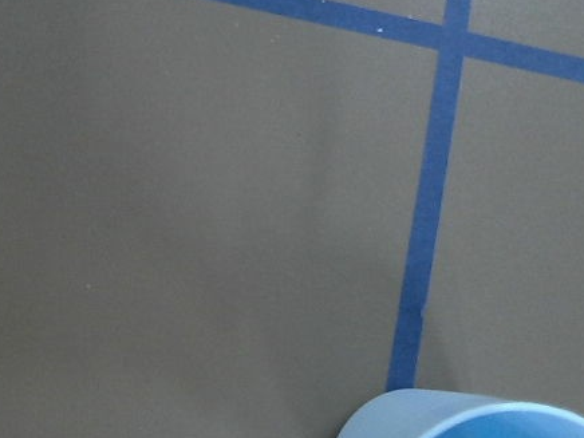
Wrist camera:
camera to pixel (571, 281) distance pls
In inches, please. A rough figure will do. Just the number. Answer: 9
please estimate depth for pixel (55, 251)
In inches, please. A rough figure will do. Just the number. Answer: 8
I want to know how far pixel (162, 106) is from the camera. In inches, please. A rough figure will do. Just the number. Answer: 9
depth from camera for pixel (490, 157)
In inches, please. A rough figure will do. Just the number. Answer: 9
Estimate how far from the lens pixel (401, 310) is. In inches, please. A rough figure will do. Just the number. Answer: 9
How far would I have to move to get from pixel (490, 157) to pixel (162, 106) in a straight line (inches)? A rough figure will do. Just the number. Answer: 5
